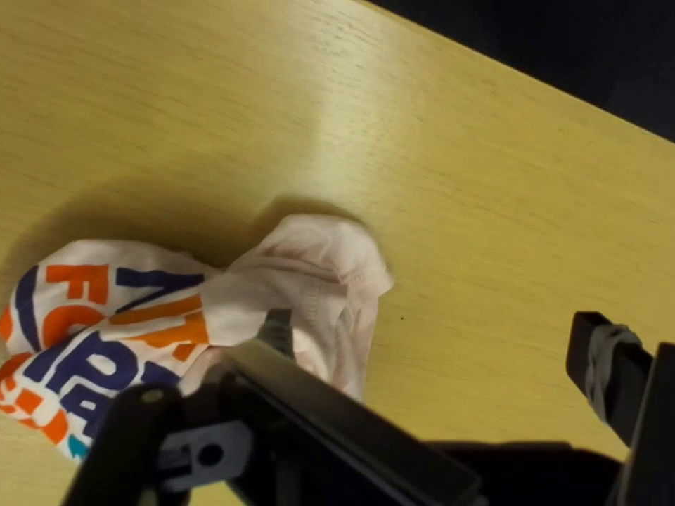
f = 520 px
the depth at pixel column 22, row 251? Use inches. About 11.3 in.
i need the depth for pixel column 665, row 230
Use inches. About 14.8 in.
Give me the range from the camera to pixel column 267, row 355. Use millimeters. About 118 mm.
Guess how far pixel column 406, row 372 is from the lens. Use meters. About 0.381 m.
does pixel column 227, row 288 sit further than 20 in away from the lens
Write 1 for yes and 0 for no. 0
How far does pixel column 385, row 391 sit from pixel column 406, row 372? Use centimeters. About 2.1 cm.
